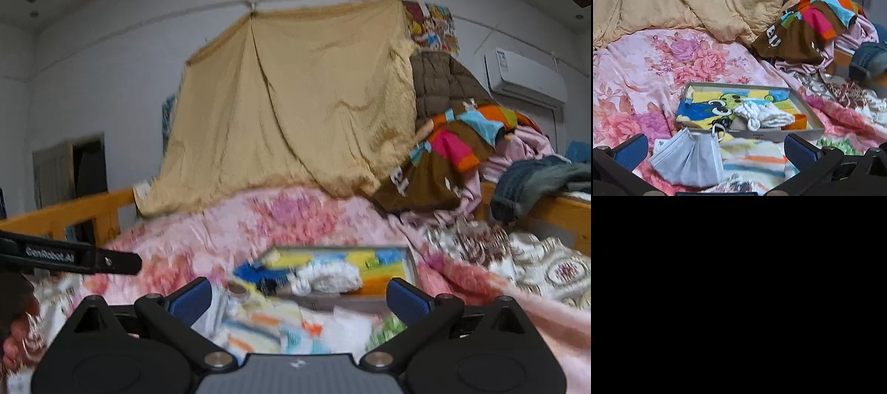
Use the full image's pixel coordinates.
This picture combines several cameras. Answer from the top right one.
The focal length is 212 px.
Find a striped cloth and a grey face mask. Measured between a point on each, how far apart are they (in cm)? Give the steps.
Striped cloth: pixel (753, 159), depth ≈ 32.7 cm
Grey face mask: pixel (690, 159), depth ≈ 31.0 cm
Offset in the image plane ≈ 10.2 cm
Depth offset = 32.7 - 31.0 = 1.7 cm
Distance = √(offset in the image plane² + depth offset²) = √(10.2² + 1.7²) = 10.3 cm
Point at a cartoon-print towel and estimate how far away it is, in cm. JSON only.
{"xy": [711, 102], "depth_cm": 62.7}
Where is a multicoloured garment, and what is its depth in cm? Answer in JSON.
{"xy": [813, 20], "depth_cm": 79.0}
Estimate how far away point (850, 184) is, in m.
0.058
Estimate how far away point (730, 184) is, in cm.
27.4
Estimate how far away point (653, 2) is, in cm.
89.8
